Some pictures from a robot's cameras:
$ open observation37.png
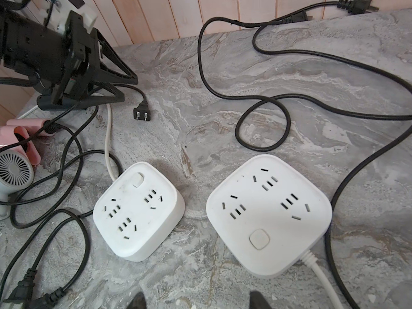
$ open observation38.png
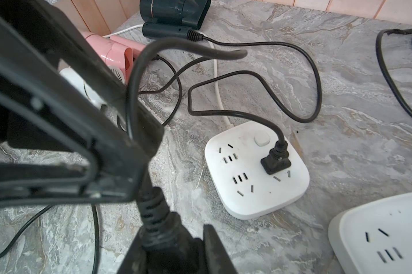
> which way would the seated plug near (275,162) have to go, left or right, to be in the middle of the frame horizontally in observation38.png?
left
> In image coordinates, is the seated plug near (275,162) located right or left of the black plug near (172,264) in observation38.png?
right
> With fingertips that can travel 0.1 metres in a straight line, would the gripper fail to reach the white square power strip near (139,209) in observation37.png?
Yes.
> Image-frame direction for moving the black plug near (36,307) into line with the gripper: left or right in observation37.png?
right
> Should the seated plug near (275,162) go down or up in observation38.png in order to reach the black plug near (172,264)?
down
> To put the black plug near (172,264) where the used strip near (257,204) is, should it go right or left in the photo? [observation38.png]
right
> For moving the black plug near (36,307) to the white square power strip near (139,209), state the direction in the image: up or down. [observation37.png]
up
